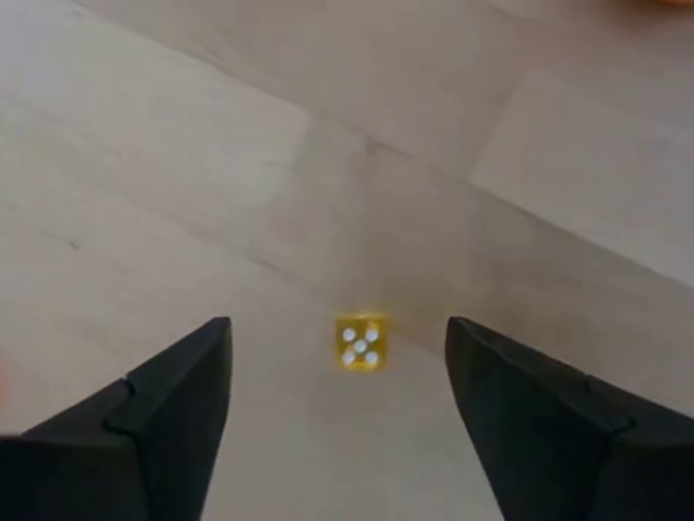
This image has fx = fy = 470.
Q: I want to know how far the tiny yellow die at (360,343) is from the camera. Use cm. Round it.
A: 14
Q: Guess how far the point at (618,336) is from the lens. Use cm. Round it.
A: 14
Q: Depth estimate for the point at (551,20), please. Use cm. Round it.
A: 13
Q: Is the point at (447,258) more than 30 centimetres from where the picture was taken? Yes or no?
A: No
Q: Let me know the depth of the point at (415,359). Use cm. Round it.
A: 14
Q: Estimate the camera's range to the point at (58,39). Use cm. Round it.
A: 14
